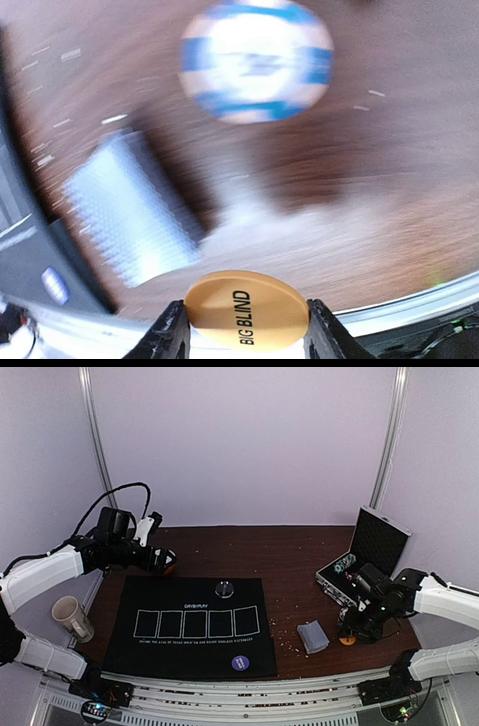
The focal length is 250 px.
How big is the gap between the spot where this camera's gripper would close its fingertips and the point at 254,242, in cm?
6.5

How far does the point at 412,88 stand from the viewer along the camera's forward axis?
4.14 inches

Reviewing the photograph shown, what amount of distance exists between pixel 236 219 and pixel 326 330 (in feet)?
0.30

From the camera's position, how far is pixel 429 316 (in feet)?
0.48

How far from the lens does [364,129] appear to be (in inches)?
4.68

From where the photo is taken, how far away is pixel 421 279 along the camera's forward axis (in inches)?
5.40

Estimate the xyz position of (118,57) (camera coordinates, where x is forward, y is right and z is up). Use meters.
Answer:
(0.136, -0.079, 0.076)

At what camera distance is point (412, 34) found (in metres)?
0.10

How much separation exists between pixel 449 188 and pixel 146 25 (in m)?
0.20

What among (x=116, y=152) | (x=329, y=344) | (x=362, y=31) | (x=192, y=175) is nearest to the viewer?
(x=329, y=344)

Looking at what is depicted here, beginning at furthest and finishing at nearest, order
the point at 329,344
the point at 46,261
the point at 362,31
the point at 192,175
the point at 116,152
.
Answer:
the point at 46,261 > the point at 192,175 > the point at 116,152 > the point at 362,31 > the point at 329,344

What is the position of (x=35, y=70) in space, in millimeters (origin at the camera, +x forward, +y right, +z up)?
(154, -179, 93)

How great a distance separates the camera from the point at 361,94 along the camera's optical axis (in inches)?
4.48

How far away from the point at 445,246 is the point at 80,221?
28.4 centimetres

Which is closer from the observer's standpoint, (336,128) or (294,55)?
(294,55)

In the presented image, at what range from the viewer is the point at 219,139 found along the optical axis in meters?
0.14

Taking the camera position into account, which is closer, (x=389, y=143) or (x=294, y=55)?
(x=294, y=55)

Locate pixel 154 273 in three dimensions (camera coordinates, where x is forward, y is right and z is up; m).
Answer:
(0.142, -0.054, -0.059)

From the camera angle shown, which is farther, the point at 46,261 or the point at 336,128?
the point at 46,261

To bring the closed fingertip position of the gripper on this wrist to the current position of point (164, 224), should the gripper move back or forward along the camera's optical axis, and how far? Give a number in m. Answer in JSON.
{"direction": "forward", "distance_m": 0.037}

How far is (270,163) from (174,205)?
59 mm

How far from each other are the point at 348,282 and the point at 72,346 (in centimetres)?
51.0

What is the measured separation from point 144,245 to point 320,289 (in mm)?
118

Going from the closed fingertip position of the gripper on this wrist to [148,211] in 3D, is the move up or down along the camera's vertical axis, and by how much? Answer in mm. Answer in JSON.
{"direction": "up", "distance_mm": 37}

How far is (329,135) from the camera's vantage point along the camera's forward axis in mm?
124

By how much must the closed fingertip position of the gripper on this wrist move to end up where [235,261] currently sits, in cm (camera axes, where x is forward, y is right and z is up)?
(7.2, -0.7, -0.1)

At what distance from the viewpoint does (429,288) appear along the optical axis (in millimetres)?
138
